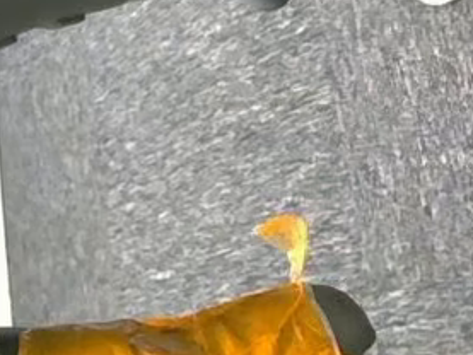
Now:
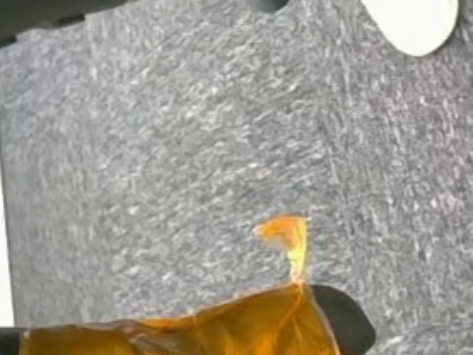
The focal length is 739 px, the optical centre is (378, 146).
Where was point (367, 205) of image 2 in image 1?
[374, 156]
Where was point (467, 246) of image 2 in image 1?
out of view
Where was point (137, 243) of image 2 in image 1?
[133, 179]
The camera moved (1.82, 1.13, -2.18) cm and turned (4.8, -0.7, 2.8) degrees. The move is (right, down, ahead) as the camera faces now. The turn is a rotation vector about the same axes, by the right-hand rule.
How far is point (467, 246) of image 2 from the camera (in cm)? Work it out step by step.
In image 1: out of view, so can't triangulate
Depth ~ 69.9 cm
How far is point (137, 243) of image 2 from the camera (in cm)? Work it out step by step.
In image 1: (133, 179)
Lens distortion: small
Corrected for the turn = (133, 179) rotated by (-4.8, 0.7, -2.8) degrees = (145, 253)
Parallax in y = 253 - 243 = 10 px
Pixels from centre = 253 - 146 = 107 px
Depth = (focal length * move down - pixels from centre * move ahead) / parallax = (739 * 1.13 - 107 * (-2.18)) / 10 = (835.07 - (-233.26)) / 10 = 1068.33 / 10 = 106.8 cm
